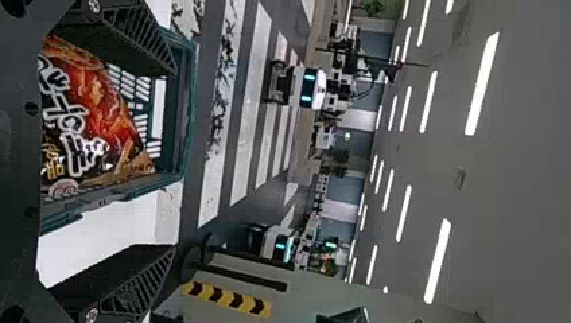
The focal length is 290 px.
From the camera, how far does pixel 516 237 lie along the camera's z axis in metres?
2.461

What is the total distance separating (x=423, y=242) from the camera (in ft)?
15.424

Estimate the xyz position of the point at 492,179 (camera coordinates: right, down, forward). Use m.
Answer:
(2.143, 0.203, 3.005)

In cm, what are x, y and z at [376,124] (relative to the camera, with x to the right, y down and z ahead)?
(466.0, -183.7, 1500.5)

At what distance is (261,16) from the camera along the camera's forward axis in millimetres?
3208

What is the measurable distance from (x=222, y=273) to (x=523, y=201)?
262.6cm

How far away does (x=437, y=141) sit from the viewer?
4.992 meters

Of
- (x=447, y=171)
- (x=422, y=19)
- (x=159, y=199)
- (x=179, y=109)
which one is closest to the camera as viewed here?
(x=179, y=109)

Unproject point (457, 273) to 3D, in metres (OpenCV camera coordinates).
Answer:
(2.002, 1.331, 3.381)

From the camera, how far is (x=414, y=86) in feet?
25.099

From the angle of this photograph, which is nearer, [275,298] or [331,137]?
[275,298]

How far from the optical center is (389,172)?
8.899 m

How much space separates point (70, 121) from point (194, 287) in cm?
262.2

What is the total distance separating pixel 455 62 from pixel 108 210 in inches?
219.24

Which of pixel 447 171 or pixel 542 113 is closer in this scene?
pixel 542 113

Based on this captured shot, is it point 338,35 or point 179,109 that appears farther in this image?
point 338,35

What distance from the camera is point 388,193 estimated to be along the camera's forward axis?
8403 millimetres

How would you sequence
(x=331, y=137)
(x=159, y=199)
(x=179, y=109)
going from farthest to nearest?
(x=331, y=137) > (x=159, y=199) > (x=179, y=109)

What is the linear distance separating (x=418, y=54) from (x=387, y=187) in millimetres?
3832

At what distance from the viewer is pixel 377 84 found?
1484.5 centimetres

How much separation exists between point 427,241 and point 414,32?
273.42 inches

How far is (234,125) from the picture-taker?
304.9 cm

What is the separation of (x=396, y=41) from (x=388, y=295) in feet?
40.295
